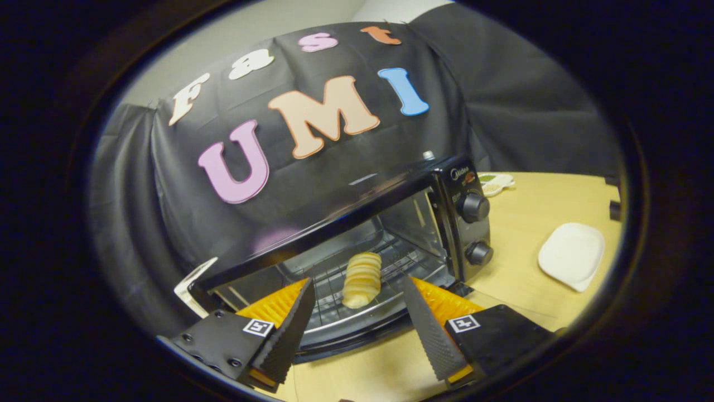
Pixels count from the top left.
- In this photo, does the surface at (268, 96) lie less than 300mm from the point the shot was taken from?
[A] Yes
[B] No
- B
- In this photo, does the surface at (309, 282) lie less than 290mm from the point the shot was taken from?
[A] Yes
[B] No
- A
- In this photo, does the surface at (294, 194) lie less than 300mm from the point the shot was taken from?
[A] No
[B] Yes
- A
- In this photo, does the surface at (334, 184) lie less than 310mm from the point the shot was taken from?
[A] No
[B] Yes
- A
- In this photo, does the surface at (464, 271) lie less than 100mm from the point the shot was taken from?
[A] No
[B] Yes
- A
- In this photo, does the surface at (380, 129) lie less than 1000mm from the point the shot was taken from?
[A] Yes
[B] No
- A
